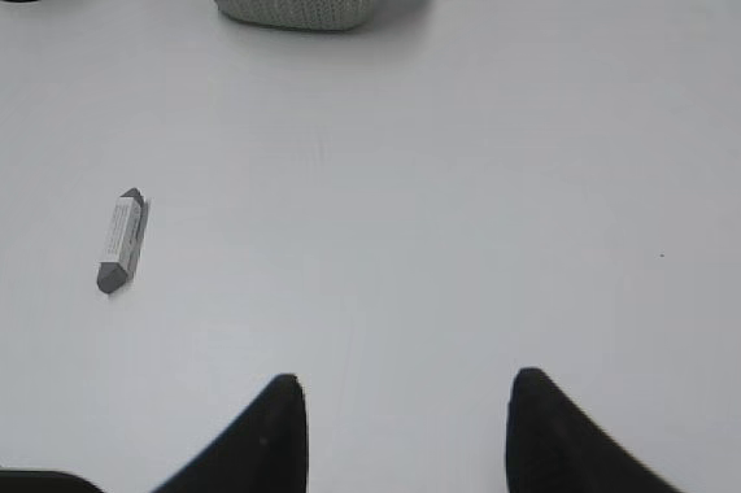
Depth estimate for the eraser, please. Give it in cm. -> 35.9
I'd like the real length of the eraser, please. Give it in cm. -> 6.5
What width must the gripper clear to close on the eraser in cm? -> 2.0
